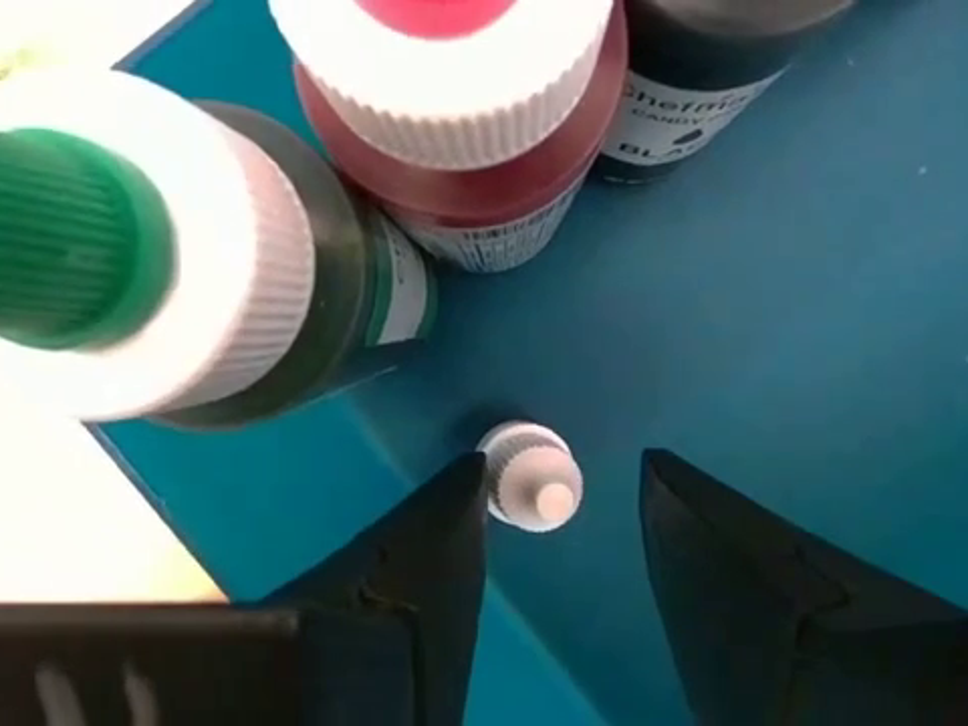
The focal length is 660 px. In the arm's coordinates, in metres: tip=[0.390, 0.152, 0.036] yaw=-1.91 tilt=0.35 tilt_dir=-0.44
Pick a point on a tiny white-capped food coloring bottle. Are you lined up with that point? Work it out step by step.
Tiny white-capped food coloring bottle: at (529, 485)
Where the gripper would land: (566, 478)
Offset right in the picture ≈ -0.006 m
Offset up in the picture ≈ -0.002 m
Picture right, in the arm's axes = (cos(yaw), sin(yaw)) = (cos(-1.91), sin(-1.91)) = (-0.333, -0.943)
Picture up, in the arm's axes = (-sin(yaw), cos(yaw)) = (0.943, -0.333)
Move = offset right · picture right + offset up · picture up = -0.006 · (-0.333, -0.943) + (-0.002) · (0.943, -0.333) = (0.000, 0.006) m
Target = tip + move = (0.390, 0.152) + (0.000, 0.006) = (0.390, 0.158) m
Distance to move = √(0.000² + 0.006²) = 0.006 m
Lined up (within 0.02 m)? 0.006 < 0.02, so yes
